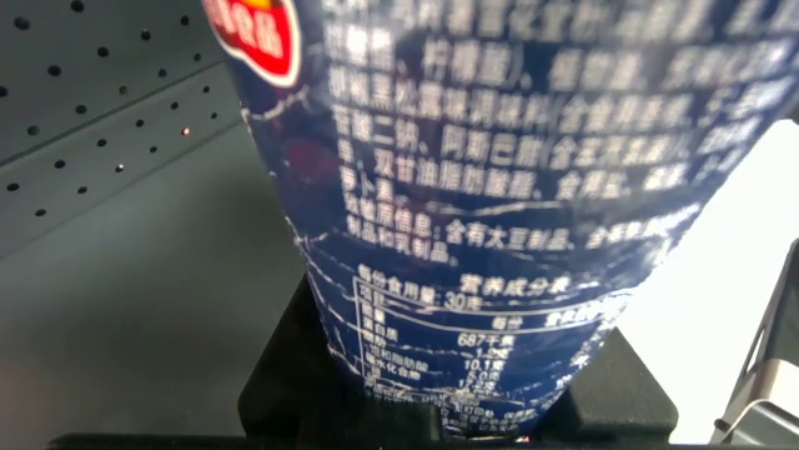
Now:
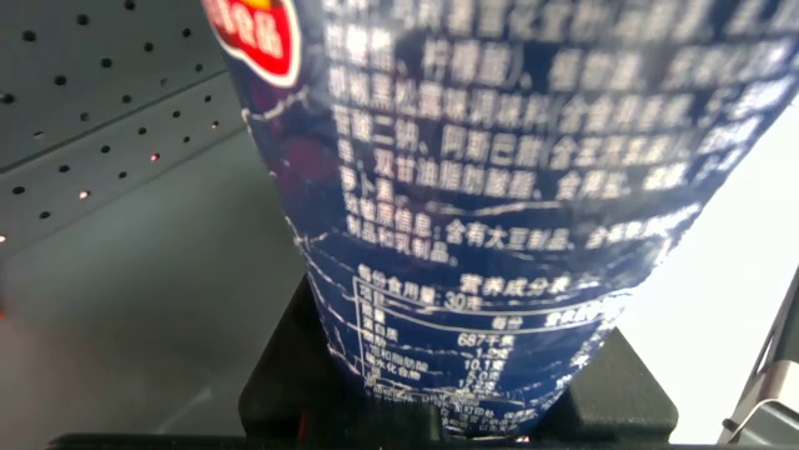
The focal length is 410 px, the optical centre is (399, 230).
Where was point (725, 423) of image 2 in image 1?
[717, 423]
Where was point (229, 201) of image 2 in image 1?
[228, 196]
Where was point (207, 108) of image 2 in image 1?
[206, 99]
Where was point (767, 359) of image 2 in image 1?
[756, 357]
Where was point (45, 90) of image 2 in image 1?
[39, 82]
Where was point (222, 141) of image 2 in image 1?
[221, 134]
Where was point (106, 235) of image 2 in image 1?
[103, 230]
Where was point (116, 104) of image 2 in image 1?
[113, 96]
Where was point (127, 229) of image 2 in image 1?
[125, 224]
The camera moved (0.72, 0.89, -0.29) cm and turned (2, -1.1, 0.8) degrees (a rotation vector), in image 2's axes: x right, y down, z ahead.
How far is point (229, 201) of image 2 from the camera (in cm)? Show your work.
Match in image 1: (228, 196)
Lens distortion: small
With the camera's turn undone = (228, 196) rotated by (-2, 1.1, -0.8) degrees = (237, 213)
Disparity in y = 213 - 201 = 12 px
Pixels from centre = 213 - 230 = -17 px
Depth = (focal length * move down - pixels from centre * move ahead) / disparity = (410 * 0.89 - (-17) * (-0.29)) / 12 = (364.9 - 4.93) / 12 = 359.97 / 12 = 30.0 cm
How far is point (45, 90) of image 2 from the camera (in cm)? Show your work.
Match in image 1: (39, 82)
Lens distortion: small
With the camera's turn undone = (39, 82) rotated by (-2, 1.1, -0.8) degrees = (55, 105)
Disparity in y = 105 - 90 = 15 px
Pixels from centre = 105 - 230 = -125 px
Depth = (focal length * move down - pixels from centre * move ahead) / disparity = (410 * 0.89 - (-125) * (-0.29)) / 15 = (364.9 - 36.25) / 15 = 328.65 / 15 = 21.9 cm
